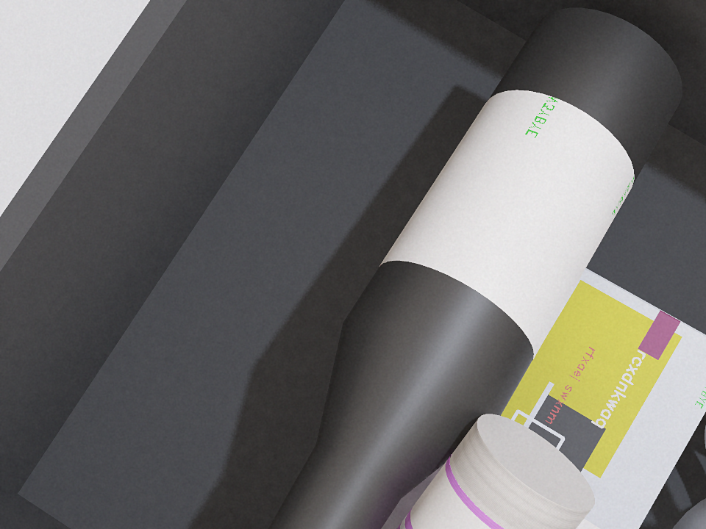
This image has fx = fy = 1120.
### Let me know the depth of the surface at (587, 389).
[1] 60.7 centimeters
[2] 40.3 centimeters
2

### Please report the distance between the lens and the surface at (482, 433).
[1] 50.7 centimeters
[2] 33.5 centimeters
2

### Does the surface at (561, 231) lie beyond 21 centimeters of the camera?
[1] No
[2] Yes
2

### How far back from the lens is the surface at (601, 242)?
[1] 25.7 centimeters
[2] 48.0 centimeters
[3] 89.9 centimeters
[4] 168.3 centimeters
2

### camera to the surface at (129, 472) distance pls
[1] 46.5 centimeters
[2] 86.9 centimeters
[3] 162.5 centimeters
1

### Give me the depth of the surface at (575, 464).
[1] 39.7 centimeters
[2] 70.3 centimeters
1

